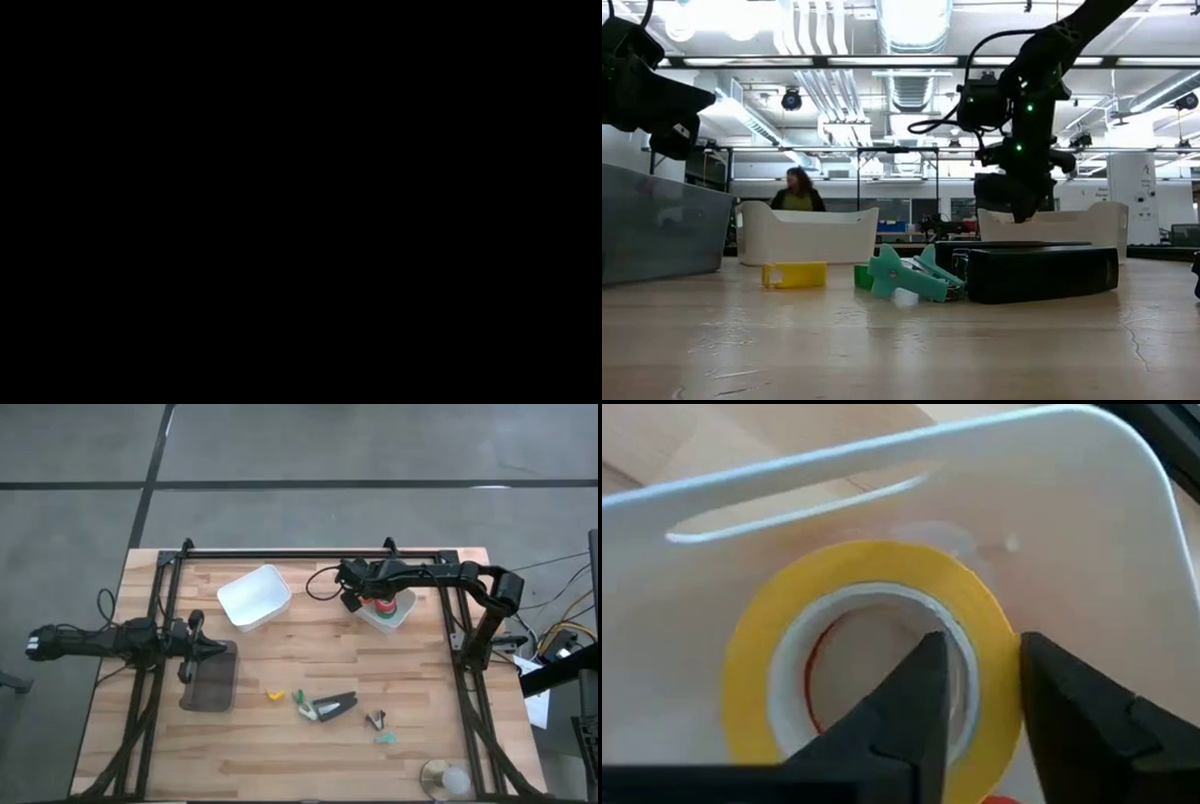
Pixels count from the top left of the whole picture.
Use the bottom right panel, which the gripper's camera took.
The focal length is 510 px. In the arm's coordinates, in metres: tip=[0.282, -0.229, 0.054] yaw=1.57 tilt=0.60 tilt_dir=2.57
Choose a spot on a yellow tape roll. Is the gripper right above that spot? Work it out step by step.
Yellow tape roll: pixel (857, 576)
Where the gripper would land: (997, 661)
Offset right in the picture: about -0.030 m
Offset up in the picture: about 0.018 m
Picture right, in the arm's axes = (cos(yaw), sin(yaw)) = (cos(1.57), sin(1.57)) = (0.001, 1.000)
Picture up, in the arm's axes = (-sin(yaw), cos(yaw)) = (-1.000, 0.001)
Move = offset right * picture right + offset up * picture up = -0.030 * (0.001, 1.000) + 0.018 * (-1.000, 0.001) = (-0.018, -0.030) m
Target = tip + move = (0.282, -0.229) + (-0.018, -0.030) = (0.264, -0.259) m
Length of the move = sqrt((-0.018)^2 + (-0.030)^2) = 0.035 m
Lined up (within 0.02 m)? 0.035 >= 0.02, so no
